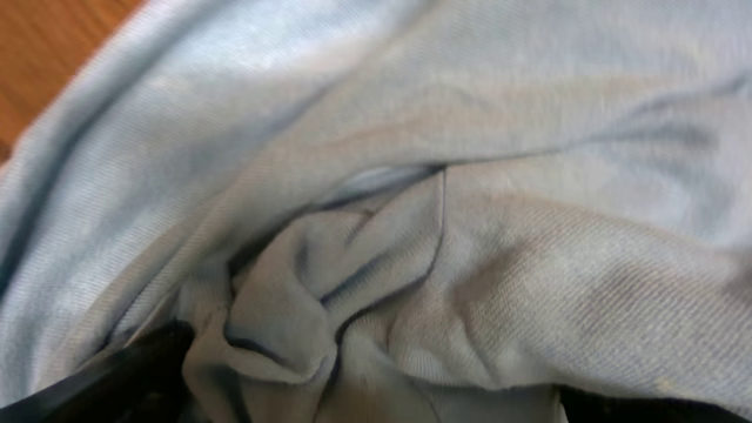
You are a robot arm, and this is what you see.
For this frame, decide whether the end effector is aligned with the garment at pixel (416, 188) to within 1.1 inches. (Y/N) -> N
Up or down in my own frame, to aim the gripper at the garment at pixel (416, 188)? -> Go up.
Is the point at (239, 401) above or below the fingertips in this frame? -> In the frame, the point at (239, 401) is below the fingertips.
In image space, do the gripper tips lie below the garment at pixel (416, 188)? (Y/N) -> Y.
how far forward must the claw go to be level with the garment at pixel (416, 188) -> 0.7 centimeters in the pointing direction.
